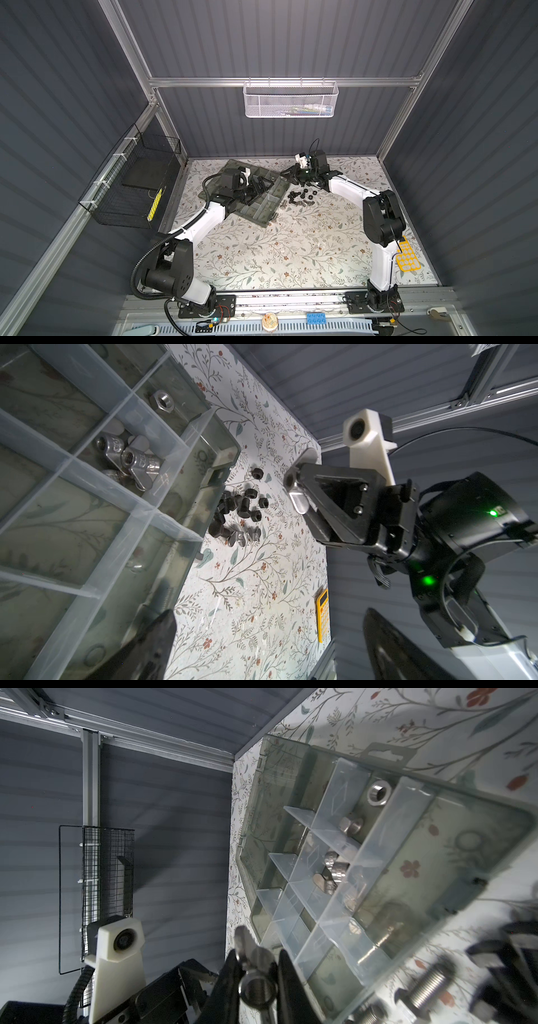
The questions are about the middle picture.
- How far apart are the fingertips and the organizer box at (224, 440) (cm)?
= 25.2
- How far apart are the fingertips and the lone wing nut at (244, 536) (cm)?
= 25.5
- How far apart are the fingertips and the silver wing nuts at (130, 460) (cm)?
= 20.1
